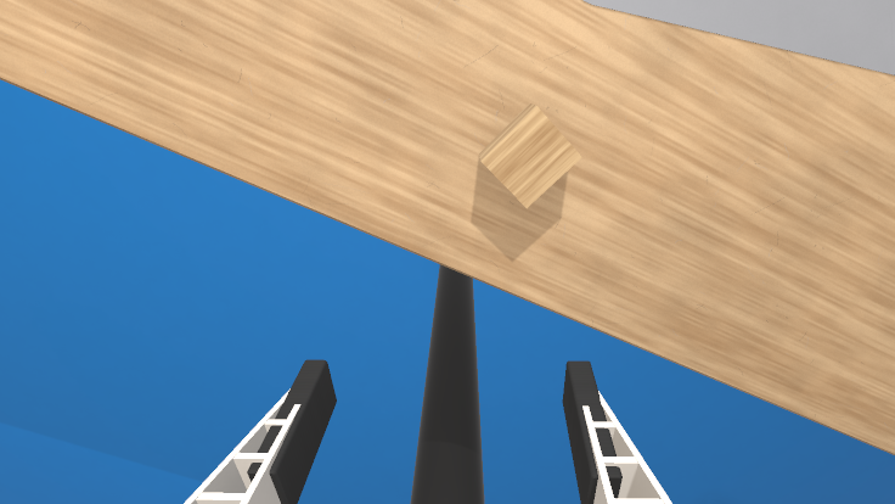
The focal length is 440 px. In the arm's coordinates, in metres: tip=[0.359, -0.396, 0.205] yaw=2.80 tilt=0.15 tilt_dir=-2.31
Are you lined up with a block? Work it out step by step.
Block: pixel (529, 155)
Going straight down, the gripper lands at: (454, 235)
Error right in the image ~ 0.041 m
Error up in the image ~ 0.051 m
Image right, in the arm's axes = (cos(yaw), sin(yaw)) = (cos(2.80), sin(2.80)) = (-0.942, 0.335)
Image up, in the arm's axes = (-sin(yaw), cos(yaw)) = (-0.335, -0.942)
Move = error right * image right + error up * image up = 0.041 * (-0.942, 0.335) + 0.051 * (-0.335, -0.942) = (-0.056, -0.034) m
Goal = tip + move = (0.359, -0.396) + (-0.056, -0.034) = (0.303, -0.430) m
Length of the move = sqrt((-0.056)**2 + (-0.034)**2) = 0.066 m
Lined up (within 0.02 m)? 0.066 >= 0.02, so no
